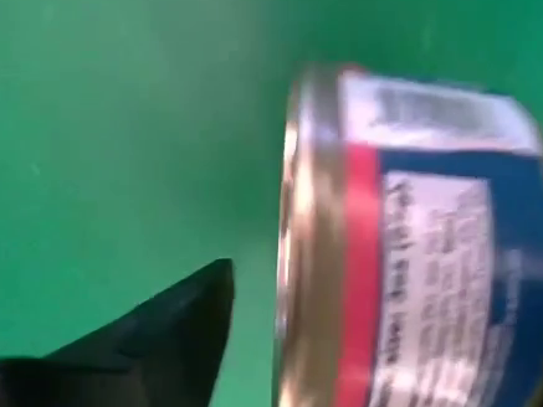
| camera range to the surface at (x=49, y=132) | 14.5 centimetres |
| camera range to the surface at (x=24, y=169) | 14.9 centimetres |
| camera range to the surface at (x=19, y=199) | 15.2 centimetres |
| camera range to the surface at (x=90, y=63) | 13.8 centimetres |
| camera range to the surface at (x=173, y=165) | 14.5 centimetres |
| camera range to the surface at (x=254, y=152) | 14.2 centimetres |
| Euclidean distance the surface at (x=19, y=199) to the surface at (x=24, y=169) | 1.1 centimetres |
